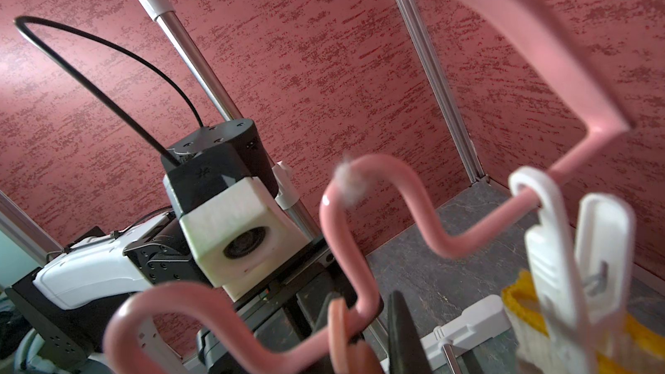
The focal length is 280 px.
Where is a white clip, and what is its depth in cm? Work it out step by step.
Position in the image: (561, 275)
Edge pixels: (533, 279), (632, 254)
Span in the image = √((632 − 533)² + (279 − 254)²) = 102 px
Physical span ≈ 2.8 cm
Distance = focal length × physical span / span in the image = 280 × 2.8 / 102 = 7.7 cm
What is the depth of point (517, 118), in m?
0.551
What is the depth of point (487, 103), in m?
0.623
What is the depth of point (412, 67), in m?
0.756
